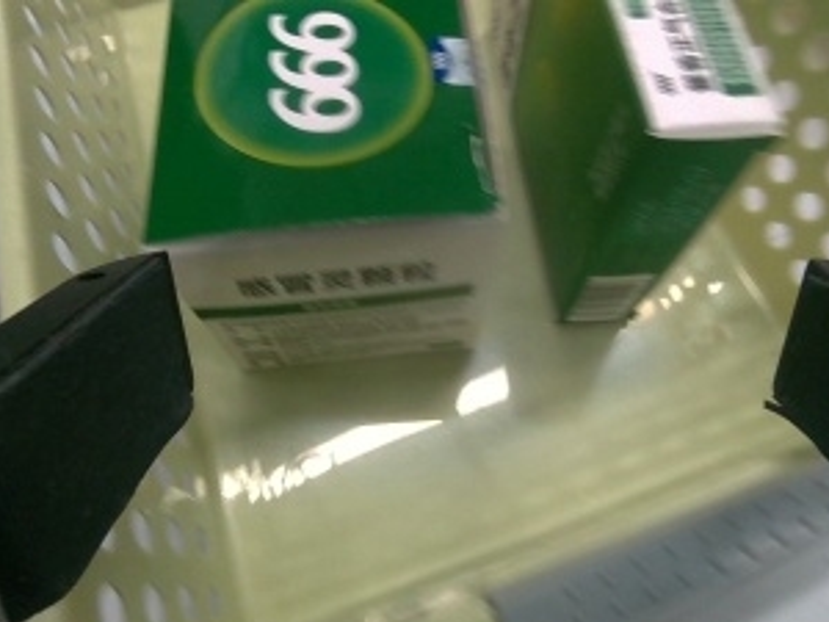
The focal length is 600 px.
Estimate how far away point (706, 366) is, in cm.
19.9
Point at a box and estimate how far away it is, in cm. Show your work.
Location: (321, 200)
Endpoints: (156, 183), (490, 183)
Size in the image = 490 - 156 = 334 px
Real size ≈ 7.2 cm
Depth = focal length * real size / size in the image = 600 * 7.2 / 334 = 12.9 cm
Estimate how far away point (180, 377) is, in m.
0.082
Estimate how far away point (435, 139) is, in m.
0.134
